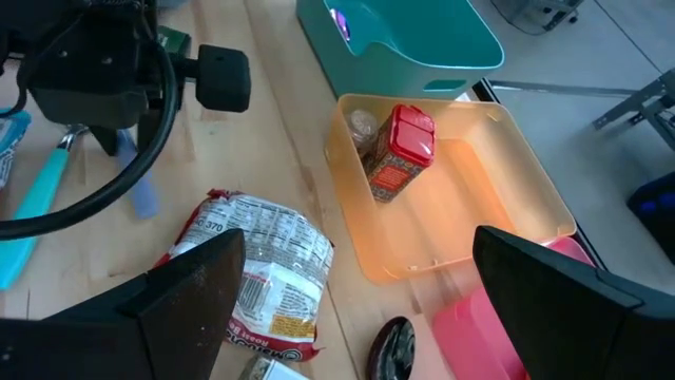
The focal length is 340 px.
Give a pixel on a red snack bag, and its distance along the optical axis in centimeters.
(258, 280), 25.0cm
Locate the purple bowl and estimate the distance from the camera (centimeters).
not found
